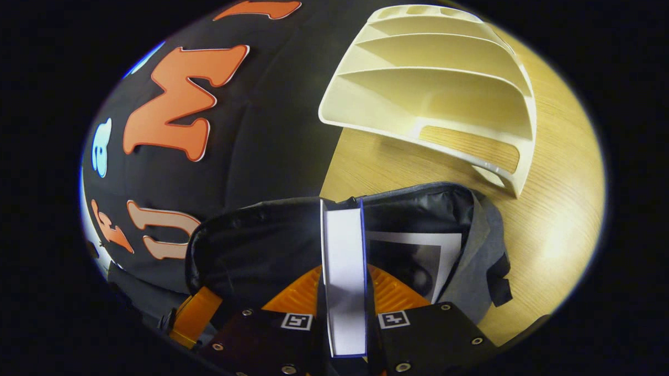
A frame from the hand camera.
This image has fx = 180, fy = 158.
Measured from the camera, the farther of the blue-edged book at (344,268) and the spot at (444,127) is the spot at (444,127).
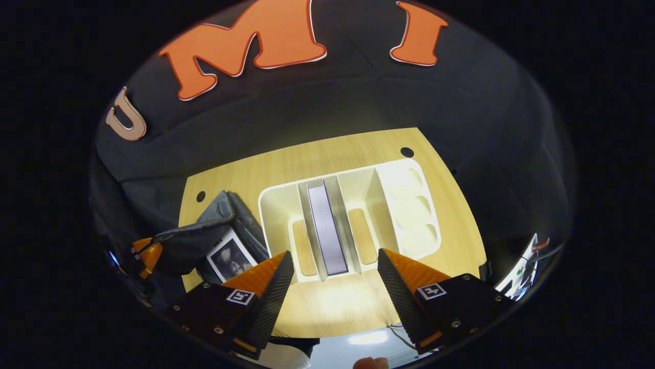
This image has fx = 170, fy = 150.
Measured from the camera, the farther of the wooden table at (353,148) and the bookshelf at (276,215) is the wooden table.
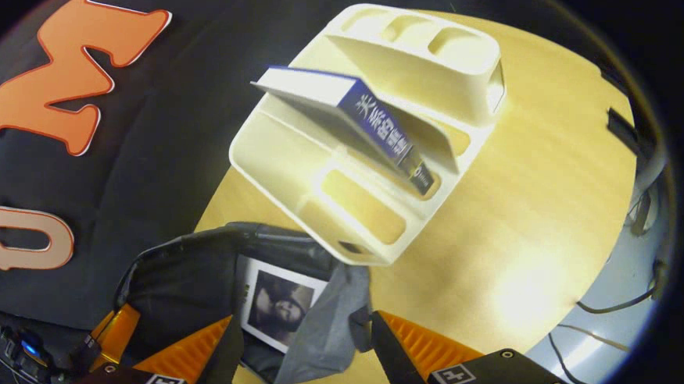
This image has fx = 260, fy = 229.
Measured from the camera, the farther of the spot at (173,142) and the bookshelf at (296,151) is the spot at (173,142).
